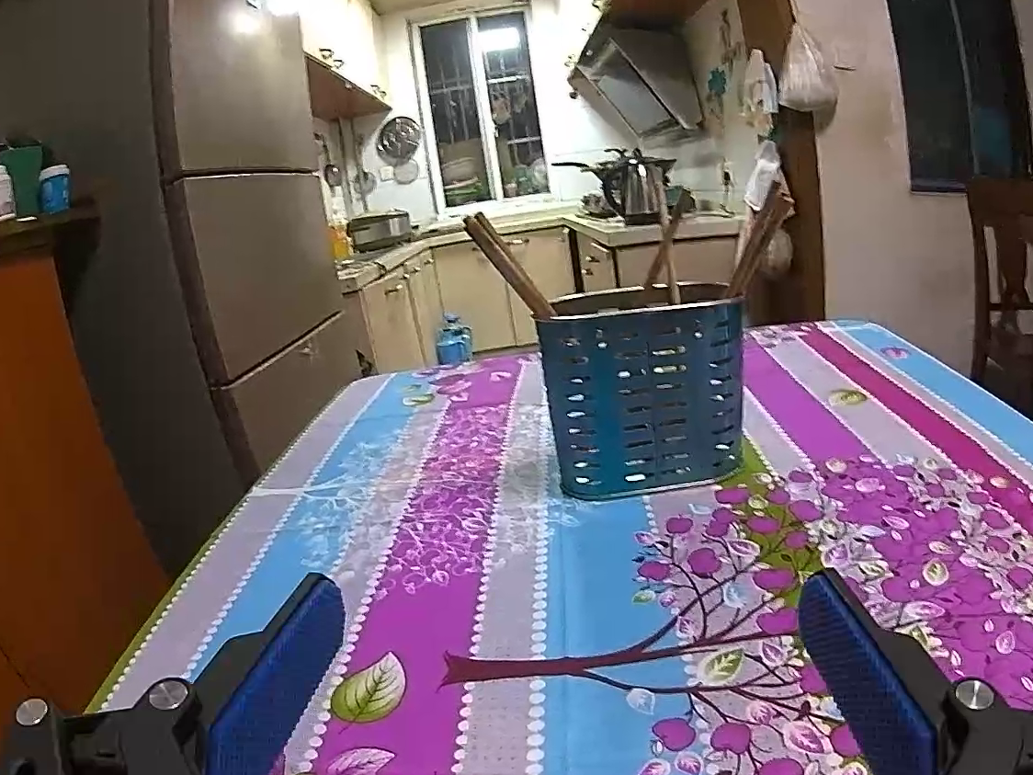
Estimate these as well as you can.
> Does the blue slotted utensil holder @ (644, 393) stretch wider than 7.4 in? Return JSON.
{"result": false}
> How far away does the floral tablecloth @ (479, 700) sit from the point where this was shot (inches)? Return JSON.
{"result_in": 10.4}
